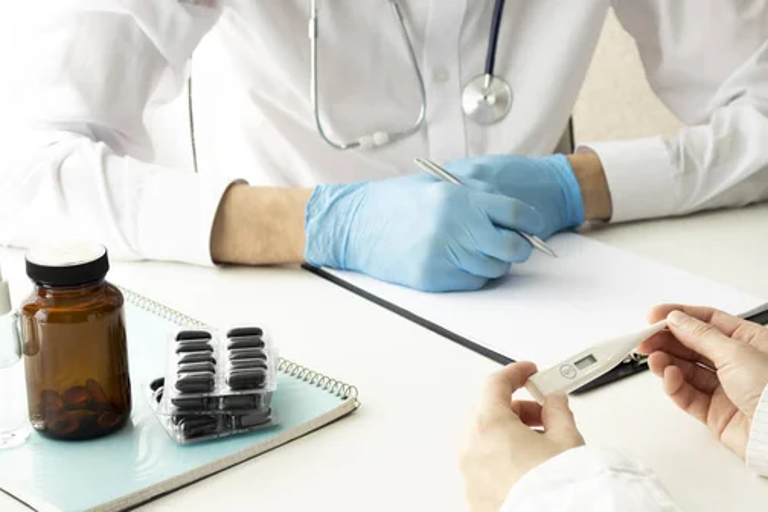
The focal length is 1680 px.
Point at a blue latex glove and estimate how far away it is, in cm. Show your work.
Pixel: (418, 230)
Opposite edges: (305, 224), (537, 230)
Size in pixels = sqrt((537 - 305)^2 + (230 - 224)^2) = 232 px
True size: about 16.0 cm
Depth = focal length * true size / size in pixels = 1680 * 16.0 / 232 = 115.9 cm
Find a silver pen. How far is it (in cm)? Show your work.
Pixel: (454, 180)
Opposite edges: (416, 159), (558, 256)
Size in pixels = sqrt((558 - 416)^2 + (256 - 159)^2) = 172 px
True size: about 12.3 cm
Depth = focal length * true size / size in pixels = 1680 * 12.3 / 172 = 120.1 cm
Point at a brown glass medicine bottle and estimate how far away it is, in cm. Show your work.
Pixel: (75, 345)
Opposite edges: (66, 246), (83, 438)
Size in pixels = sqrt((83 - 66)^2 + (438 - 246)^2) = 193 px
True size: about 10.4 cm
Depth = focal length * true size / size in pixels = 1680 * 10.4 / 193 = 90.5 cm
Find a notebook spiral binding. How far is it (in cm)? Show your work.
Pixel: (282, 363)
Opposite edges: (118, 287), (355, 396)
Size in pixels = sqrt((355 - 118)^2 + (396 - 287)^2) = 261 px
True size: about 15.6 cm
Depth = focal length * true size / size in pixels = 1680 * 15.6 / 261 = 100.4 cm
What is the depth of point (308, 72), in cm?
140.6
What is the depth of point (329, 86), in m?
1.403
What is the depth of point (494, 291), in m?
1.148
